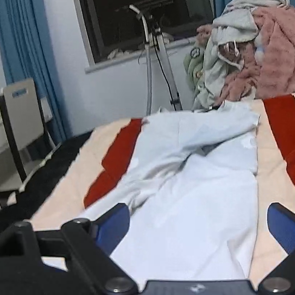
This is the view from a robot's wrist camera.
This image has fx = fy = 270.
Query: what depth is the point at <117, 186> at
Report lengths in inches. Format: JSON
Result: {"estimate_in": 19.1}
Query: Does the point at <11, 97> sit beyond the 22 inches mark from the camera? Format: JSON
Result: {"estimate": true}
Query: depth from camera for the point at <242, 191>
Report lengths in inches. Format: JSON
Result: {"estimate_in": 13.8}
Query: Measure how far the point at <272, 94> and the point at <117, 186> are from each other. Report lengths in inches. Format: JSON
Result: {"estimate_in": 34.5}
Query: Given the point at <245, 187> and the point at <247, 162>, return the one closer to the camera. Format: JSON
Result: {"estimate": "point at <245, 187>"}
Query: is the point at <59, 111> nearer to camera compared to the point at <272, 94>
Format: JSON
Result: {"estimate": false}
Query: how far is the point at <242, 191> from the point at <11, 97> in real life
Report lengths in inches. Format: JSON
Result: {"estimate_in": 51.4}
